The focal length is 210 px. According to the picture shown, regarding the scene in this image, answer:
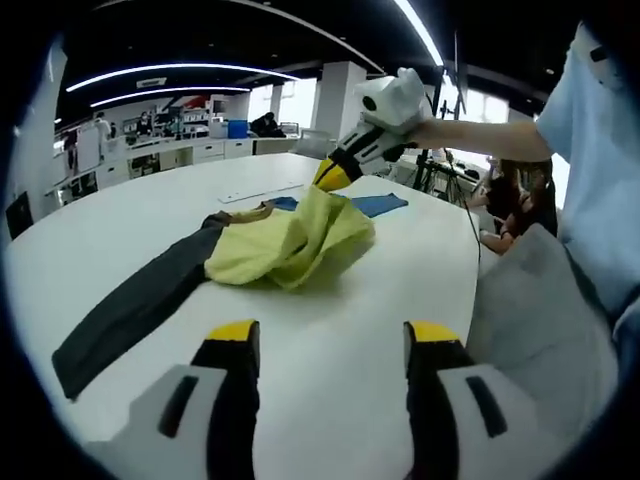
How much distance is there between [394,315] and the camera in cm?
25.0

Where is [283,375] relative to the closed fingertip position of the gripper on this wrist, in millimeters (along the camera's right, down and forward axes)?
(-41, 83, 39)

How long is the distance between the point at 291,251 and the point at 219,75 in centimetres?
704.0

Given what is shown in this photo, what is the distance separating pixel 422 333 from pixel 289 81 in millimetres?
6876

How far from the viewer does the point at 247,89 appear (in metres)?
5.443

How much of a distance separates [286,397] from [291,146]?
3.279 metres

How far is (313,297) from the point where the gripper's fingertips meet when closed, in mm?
143

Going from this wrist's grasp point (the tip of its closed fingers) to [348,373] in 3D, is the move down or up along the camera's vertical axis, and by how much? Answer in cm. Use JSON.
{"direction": "down", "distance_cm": 8.6}

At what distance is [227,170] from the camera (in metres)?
0.777

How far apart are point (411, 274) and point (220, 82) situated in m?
7.626

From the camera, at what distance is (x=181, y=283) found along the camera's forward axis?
0.742 feet

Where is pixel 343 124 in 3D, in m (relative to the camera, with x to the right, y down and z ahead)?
(0.309, -2.372, 4.095)

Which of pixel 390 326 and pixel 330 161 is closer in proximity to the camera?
pixel 390 326

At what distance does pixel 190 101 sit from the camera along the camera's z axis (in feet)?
15.064

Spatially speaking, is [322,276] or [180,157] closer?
[322,276]

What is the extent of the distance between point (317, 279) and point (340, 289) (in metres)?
0.036

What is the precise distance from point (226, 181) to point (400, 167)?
2.238m

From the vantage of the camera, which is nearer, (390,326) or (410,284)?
(390,326)

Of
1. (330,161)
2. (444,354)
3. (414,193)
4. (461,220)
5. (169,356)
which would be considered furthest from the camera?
(414,193)

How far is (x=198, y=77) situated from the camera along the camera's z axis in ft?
13.125

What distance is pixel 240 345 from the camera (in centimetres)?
7.4

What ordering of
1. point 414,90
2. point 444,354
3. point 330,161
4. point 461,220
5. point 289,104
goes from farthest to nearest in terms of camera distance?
1. point 289,104
2. point 461,220
3. point 330,161
4. point 414,90
5. point 444,354

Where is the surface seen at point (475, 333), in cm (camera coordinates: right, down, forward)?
(21.0, 14.1, 22.3)

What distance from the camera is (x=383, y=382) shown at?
0.546 feet

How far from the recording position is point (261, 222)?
1.342 feet

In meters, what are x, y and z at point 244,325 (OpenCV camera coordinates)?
(-0.042, 0.045, 0.092)

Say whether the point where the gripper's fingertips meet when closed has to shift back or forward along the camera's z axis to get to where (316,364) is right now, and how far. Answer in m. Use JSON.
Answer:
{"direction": "forward", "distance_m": 0.056}
